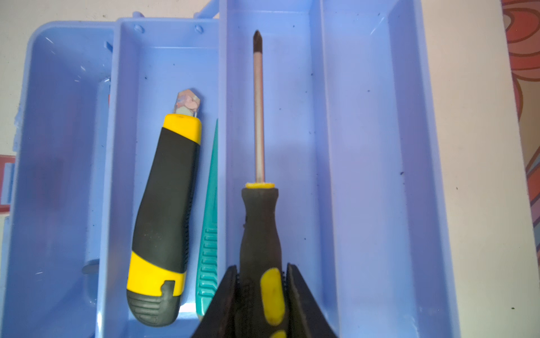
<question>Is the yellow-black utility knife at (166, 219) on the right-hand or left-hand side of the black-yellow screwdriver at (259, 117) in this picture?</question>
<answer>Left</answer>
<question>Which way in the image should the gripper move, vertically, to close in on the black-yellow screwdriver at (259, 117)? Reply with up or down.</question>
<answer>Up</answer>
<question>gripper close to the teal knife at (208, 263): should it move right or left to back off?</question>
<answer>Right</answer>
<question>To get the yellow-black utility knife at (166, 219) to the black-yellow screwdriver at (259, 117), which way does it have to go in the frame: down or up?</question>
<answer>Up</answer>
